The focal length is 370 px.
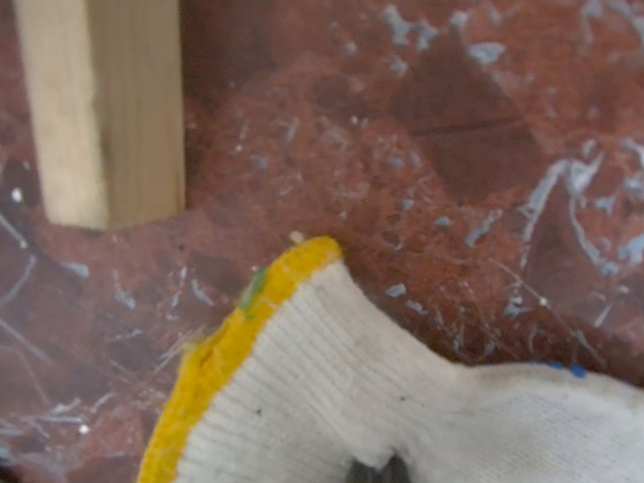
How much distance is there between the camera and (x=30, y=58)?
70 mm

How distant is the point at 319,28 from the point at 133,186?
0.150 feet

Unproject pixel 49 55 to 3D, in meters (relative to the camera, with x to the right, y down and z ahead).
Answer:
(-0.042, -0.027, 0.069)

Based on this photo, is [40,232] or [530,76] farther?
[40,232]

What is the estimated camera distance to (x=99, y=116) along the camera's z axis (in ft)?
0.230

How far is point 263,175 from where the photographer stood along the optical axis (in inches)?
3.44

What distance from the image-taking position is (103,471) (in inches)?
4.62

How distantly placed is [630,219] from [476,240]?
0.032 m

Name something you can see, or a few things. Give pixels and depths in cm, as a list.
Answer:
- wooden rack (94,80): 6.9 cm
- marble tabletop (482,110): 7.3 cm

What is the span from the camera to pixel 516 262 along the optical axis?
7.7cm

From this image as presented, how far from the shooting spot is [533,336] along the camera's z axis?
0.079m

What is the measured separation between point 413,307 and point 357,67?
0.163 ft

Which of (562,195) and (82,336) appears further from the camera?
(82,336)

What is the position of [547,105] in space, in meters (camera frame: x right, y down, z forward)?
(0.045, -0.025, 0.070)

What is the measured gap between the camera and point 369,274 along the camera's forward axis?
0.281 feet

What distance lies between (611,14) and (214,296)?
10.0 cm

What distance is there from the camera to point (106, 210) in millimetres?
73

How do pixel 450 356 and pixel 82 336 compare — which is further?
pixel 82 336
